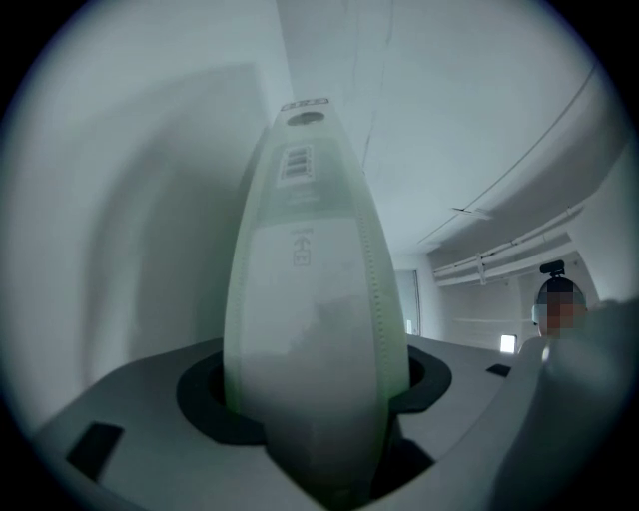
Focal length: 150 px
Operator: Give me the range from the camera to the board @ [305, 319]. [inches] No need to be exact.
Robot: Approx. 3in
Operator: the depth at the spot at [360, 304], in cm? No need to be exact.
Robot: Approx. 8cm
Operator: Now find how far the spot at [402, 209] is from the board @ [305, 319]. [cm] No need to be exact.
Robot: Approx. 137cm
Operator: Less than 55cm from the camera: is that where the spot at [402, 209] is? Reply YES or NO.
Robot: NO
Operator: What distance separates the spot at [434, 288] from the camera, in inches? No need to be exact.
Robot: Approx. 81in
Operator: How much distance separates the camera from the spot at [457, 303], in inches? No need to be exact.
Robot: Approx. 75in
